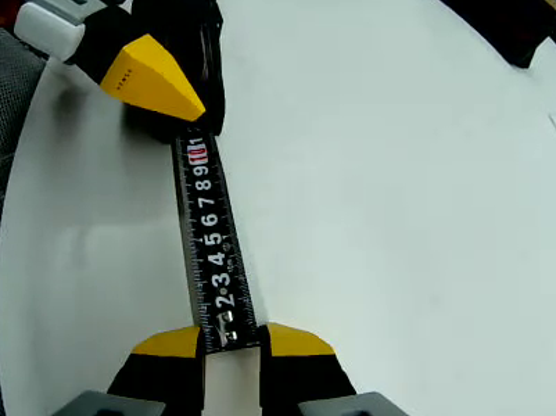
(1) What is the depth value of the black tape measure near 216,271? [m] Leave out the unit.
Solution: 0.115
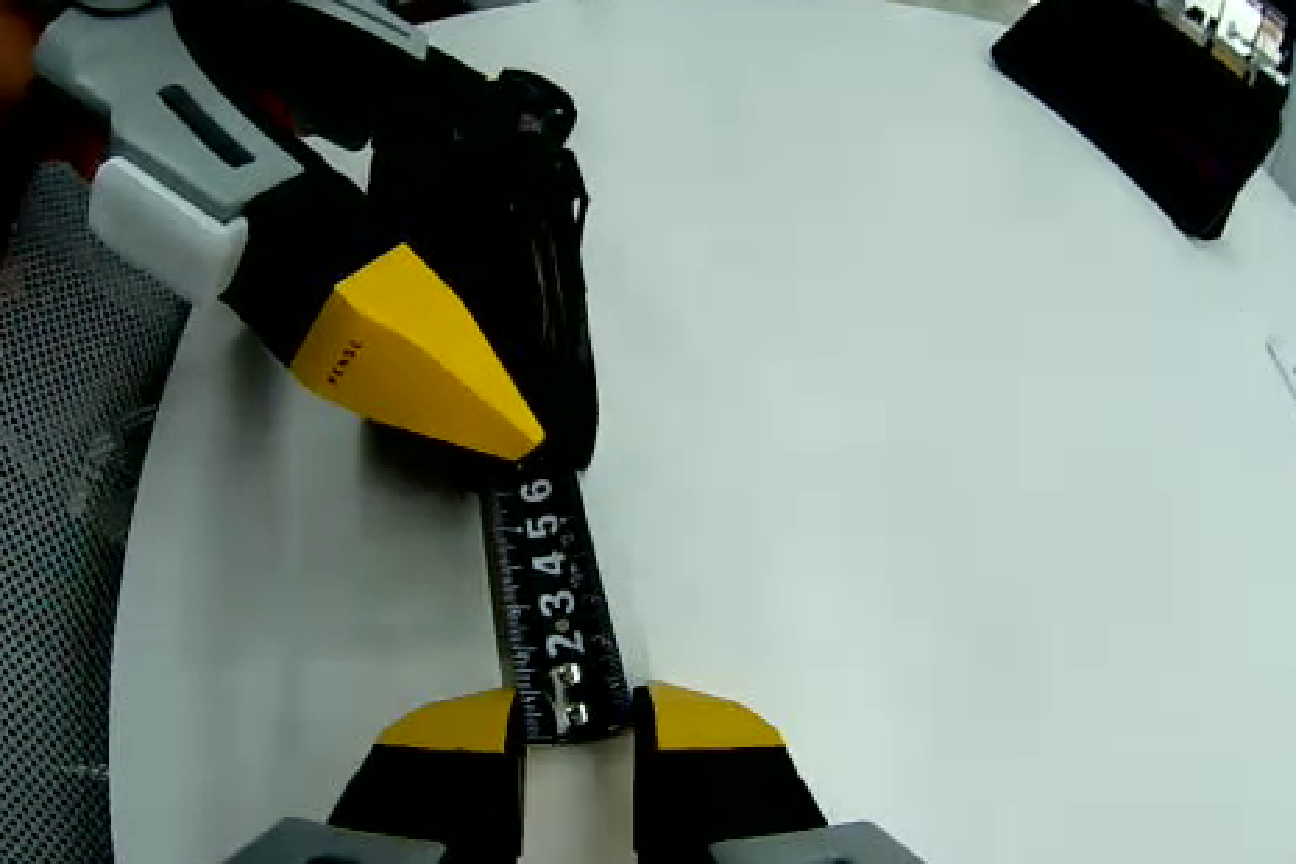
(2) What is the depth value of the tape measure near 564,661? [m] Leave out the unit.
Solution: 0.110
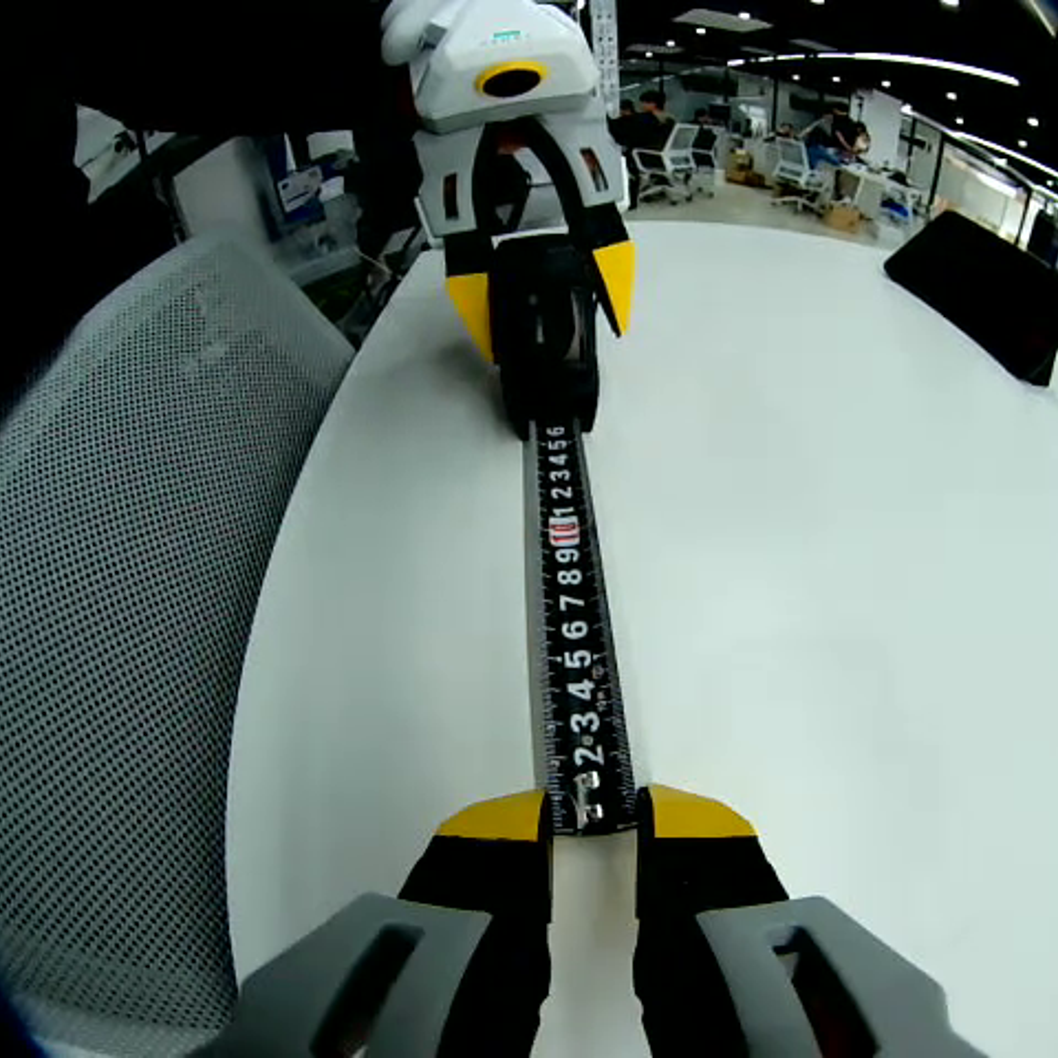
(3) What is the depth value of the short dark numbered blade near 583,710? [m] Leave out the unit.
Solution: 0.132
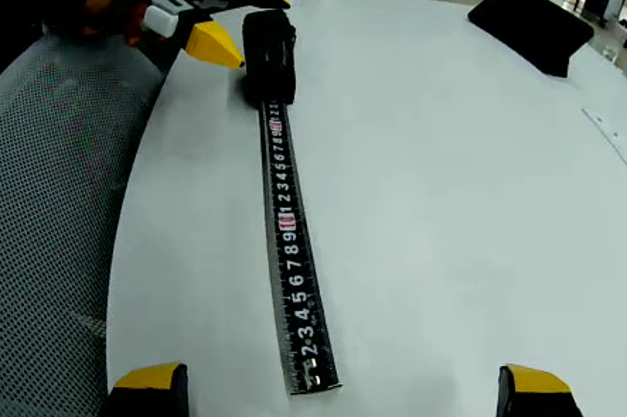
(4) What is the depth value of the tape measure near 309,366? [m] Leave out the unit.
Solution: 0.139
